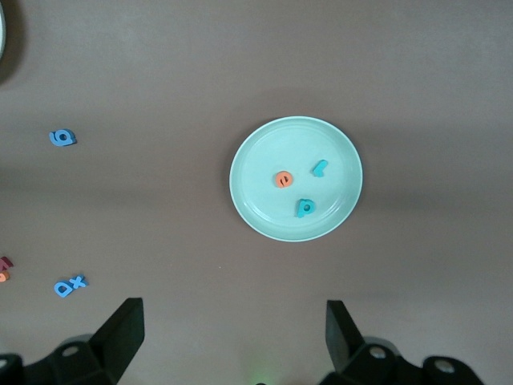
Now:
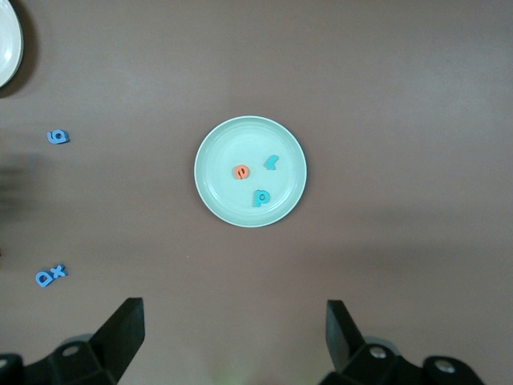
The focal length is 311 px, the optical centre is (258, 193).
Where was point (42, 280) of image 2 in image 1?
[61, 290]
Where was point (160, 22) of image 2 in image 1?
out of view
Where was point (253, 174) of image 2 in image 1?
[297, 182]
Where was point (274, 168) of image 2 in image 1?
[322, 174]
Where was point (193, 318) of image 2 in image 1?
[226, 325]
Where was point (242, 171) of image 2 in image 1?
[285, 178]
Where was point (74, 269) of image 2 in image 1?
[95, 280]
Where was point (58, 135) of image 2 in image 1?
[62, 137]
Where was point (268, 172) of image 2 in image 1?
[315, 179]
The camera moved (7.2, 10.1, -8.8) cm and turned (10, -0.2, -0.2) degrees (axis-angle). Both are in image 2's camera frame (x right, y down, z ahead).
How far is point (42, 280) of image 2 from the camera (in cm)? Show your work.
Match in image 1: (61, 290)
Lens distortion: small
Corrected for the turn = (61, 290) rotated by (-10, 0.2, 0.2) degrees = (48, 353)
Shift in y = 353 − 280 = 73 px
Pixels from centre = 353 − 193 = 160 px
Depth = (focal length × move down − pixels from centre × move ahead) / shift = (311 × 10.1 − 160 × (-8.8)) / 73 = (3141.1 − (-1408)) / 73 = 4549.1 / 73 = 62.3 cm
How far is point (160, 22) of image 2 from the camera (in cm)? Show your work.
Match in image 1: out of view, so can't triangulate
Estimated depth ≈ 53.0 cm
